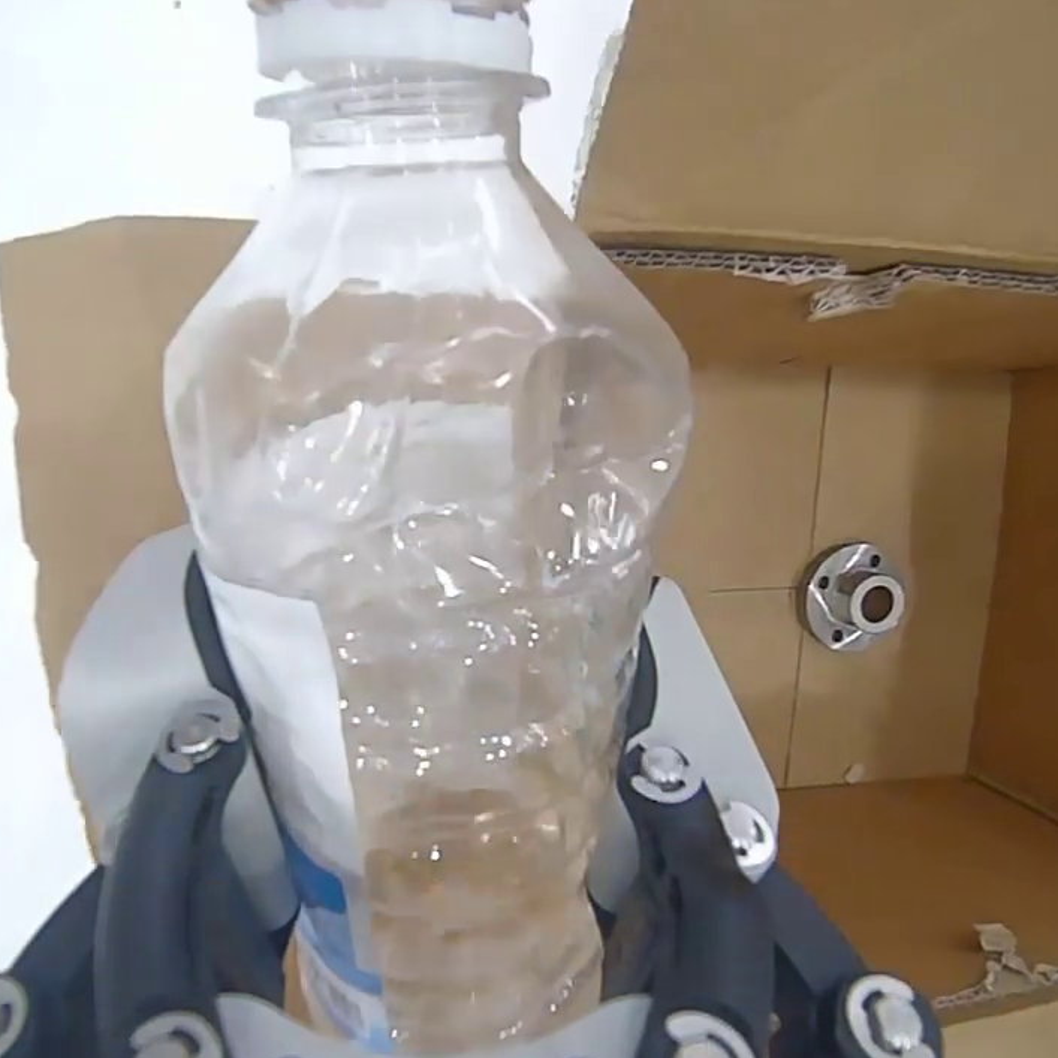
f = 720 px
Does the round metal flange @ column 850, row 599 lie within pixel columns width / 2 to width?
yes
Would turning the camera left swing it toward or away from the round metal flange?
away from
